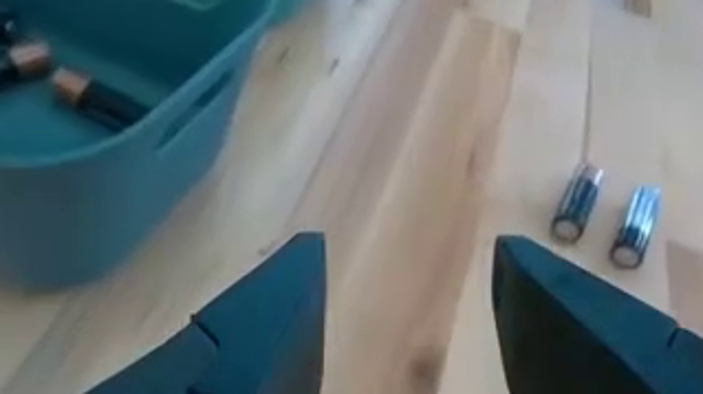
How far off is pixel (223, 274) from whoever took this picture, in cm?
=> ~26.9 cm.
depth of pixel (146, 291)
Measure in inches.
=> ~10.1 in.
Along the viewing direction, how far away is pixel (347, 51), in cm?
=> ~38.9 cm.
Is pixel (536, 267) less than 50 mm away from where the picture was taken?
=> Nope.
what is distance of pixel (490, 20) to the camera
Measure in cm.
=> ~44.6 cm.
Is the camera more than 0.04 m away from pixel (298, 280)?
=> Yep.
